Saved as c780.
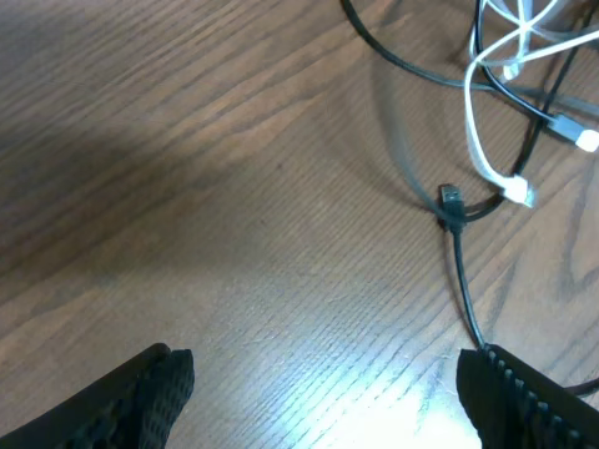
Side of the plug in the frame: right.
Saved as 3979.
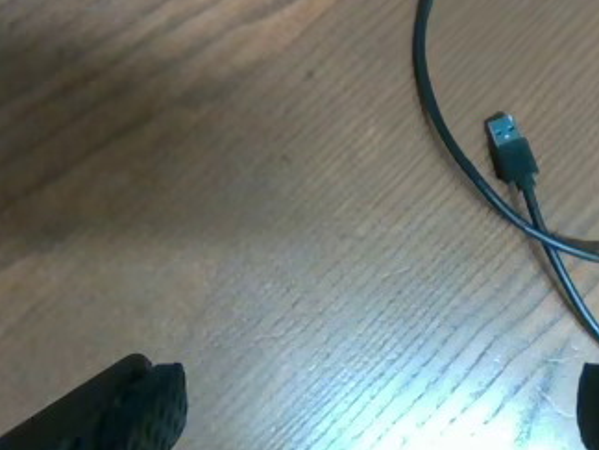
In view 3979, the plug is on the right.
